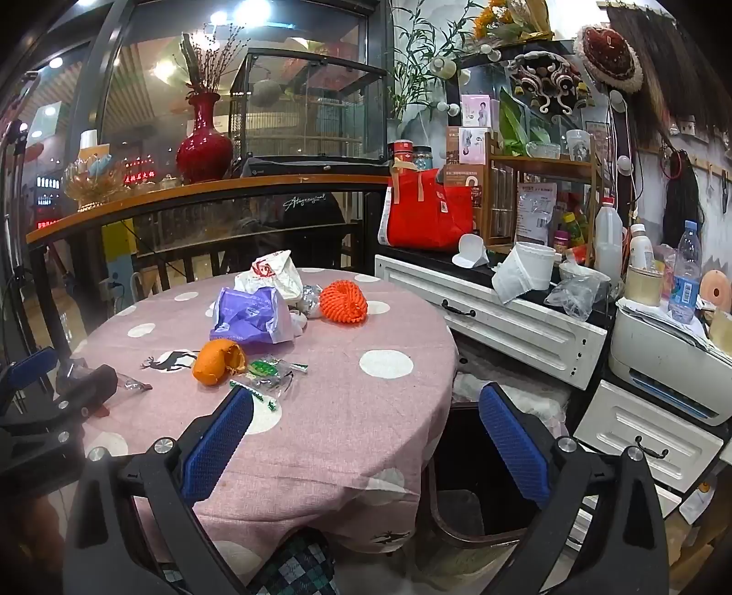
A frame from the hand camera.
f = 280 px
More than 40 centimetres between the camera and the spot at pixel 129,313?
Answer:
Yep.
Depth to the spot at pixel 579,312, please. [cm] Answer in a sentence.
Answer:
It's 40.5 centimetres away.
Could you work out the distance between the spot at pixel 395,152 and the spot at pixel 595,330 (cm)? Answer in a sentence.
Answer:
It's about 92.6 centimetres.
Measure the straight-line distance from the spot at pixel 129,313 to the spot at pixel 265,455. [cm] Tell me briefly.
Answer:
approx 58.2 centimetres
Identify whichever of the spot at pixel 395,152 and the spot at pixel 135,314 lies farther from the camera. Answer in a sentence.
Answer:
The spot at pixel 395,152 is the more distant one.
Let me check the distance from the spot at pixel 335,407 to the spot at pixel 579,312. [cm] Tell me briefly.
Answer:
44.8 centimetres or so.
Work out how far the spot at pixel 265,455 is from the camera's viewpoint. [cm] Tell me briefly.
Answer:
21.7 centimetres, roughly.
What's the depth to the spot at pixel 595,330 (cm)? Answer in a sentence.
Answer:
Its depth is about 42.6 centimetres.
